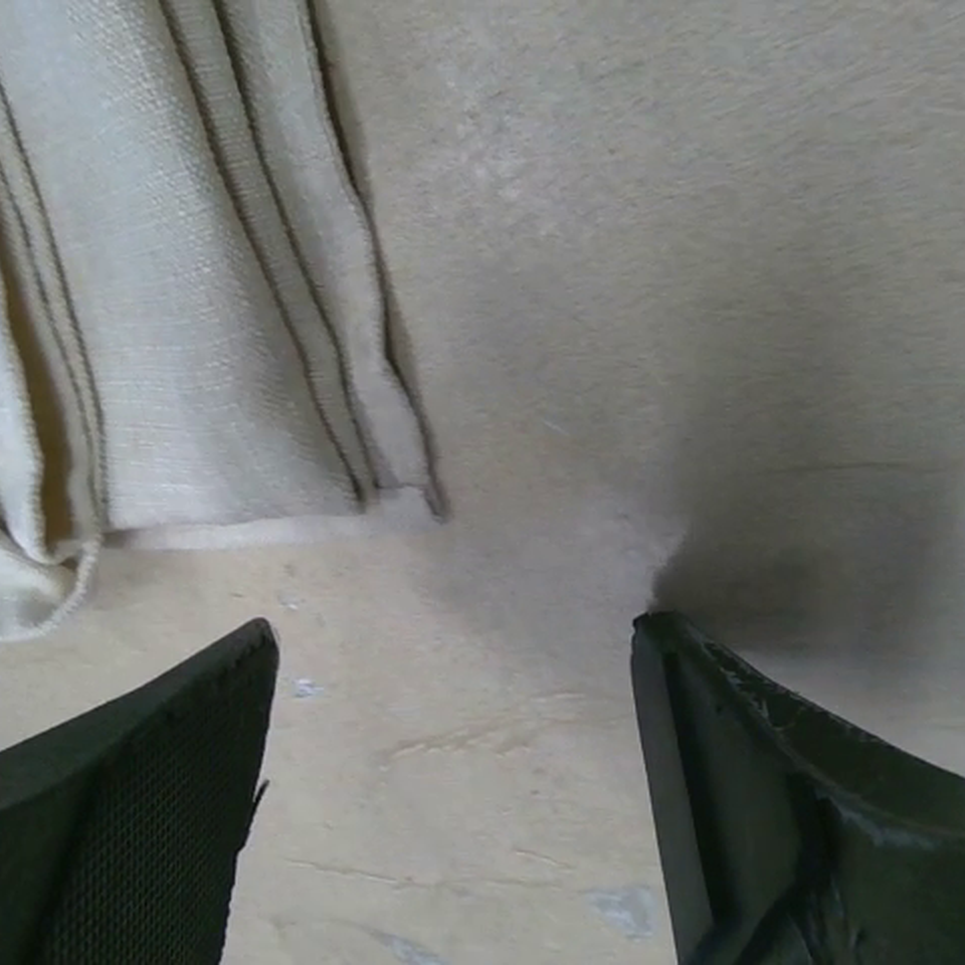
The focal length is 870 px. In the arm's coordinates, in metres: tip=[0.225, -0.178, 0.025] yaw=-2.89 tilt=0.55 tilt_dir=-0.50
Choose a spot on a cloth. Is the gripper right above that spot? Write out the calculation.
Cloth: at (7, 200)
Where the gripper would land: (506, 590)
Gap right in the image ≈ -0.090 m
Gap up in the image ≈ 0.067 m
Image right, in the arm's axes = (cos(yaw), sin(yaw)) = (cos(-2.89), sin(-2.89)) = (-0.969, -0.249)
Image up, in the arm's axes = (-sin(yaw), cos(yaw)) = (0.249, -0.969)
Move = gap right × image right + gap up × image up = -0.090 × (-0.969, -0.249) + 0.067 × (0.249, -0.969) = (0.104, -0.043) m
Goal = tip + move = (0.225, -0.178) + (0.104, -0.043) = (0.329, -0.221) m
Distance to move = √(0.104² + (-0.043)²) = 0.113 m
Lined up (within 0.02 m)? 0.113 ≥ 0.02, so no
